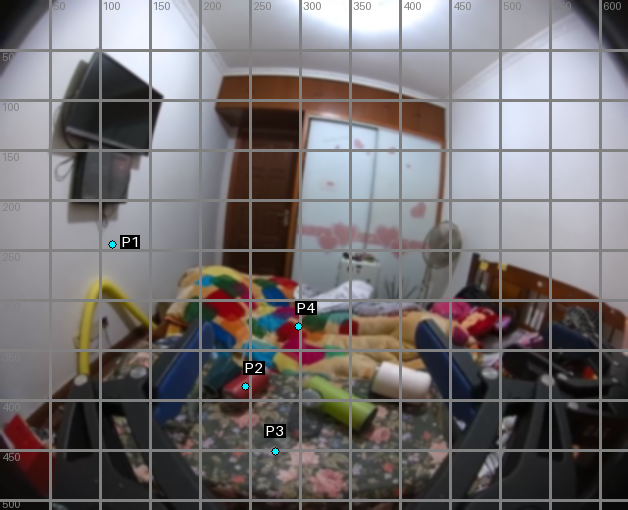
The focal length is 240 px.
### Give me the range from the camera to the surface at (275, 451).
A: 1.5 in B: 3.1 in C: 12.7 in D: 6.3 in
C: 12.7 in

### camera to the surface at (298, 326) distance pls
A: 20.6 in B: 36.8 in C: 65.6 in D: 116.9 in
B: 36.8 in

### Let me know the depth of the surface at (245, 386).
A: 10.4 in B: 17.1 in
B: 17.1 in

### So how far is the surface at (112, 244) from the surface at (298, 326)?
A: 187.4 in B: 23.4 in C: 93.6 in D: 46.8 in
D: 46.8 in

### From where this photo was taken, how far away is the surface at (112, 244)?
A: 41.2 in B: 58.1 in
A: 41.2 in

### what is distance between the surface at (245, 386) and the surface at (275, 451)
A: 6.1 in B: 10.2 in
A: 6.1 in

